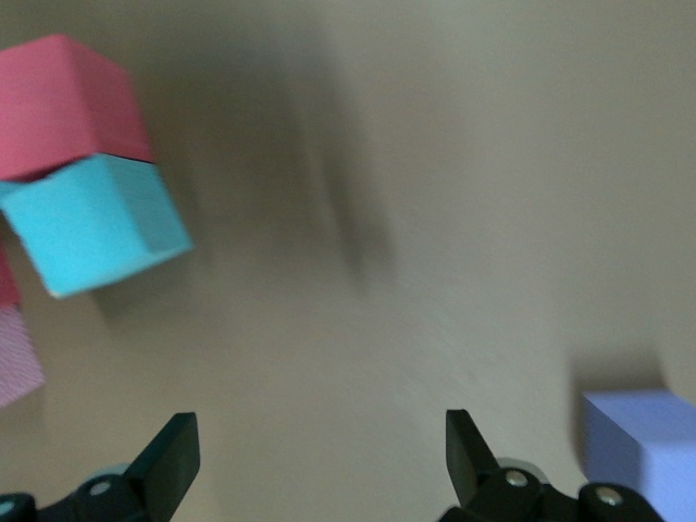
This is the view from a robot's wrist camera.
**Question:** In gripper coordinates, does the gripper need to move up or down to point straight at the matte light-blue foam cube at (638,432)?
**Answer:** In the gripper's frame, pointing straight at the matte light-blue foam cube at (638,432) requires the gripper to move down.

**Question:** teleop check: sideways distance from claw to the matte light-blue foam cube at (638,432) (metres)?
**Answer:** 0.177 m right to line up with the matte light-blue foam cube at (638,432).

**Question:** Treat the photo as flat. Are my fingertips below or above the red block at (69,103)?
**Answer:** In the photo, the fingertips are below the red block at (69,103).

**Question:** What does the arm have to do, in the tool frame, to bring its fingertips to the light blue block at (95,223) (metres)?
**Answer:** The hand-frame displacement from the fingertips to the light blue block at (95,223) is 0.117 m left, 0.074 m up and 0.056 m forward.

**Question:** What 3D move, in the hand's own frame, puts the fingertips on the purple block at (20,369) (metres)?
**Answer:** The fingertips will meet the purple block at (20,369) after a gripper-frame move of 0.209 m left, 0.025 m down and 0.114 m forward.

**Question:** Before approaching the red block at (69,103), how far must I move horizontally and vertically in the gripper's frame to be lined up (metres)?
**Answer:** To line the gripper up with the red block at (69,103) in its own frame, it should move 0.127 m left and 0.132 m up.

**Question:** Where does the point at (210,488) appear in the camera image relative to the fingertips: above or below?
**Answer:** The point at (210,488) appears below the fingertips in the camera image.

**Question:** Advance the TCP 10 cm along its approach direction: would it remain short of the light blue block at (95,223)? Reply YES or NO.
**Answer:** NO

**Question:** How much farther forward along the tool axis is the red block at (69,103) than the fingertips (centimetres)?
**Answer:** Roughly 5.8 cm.

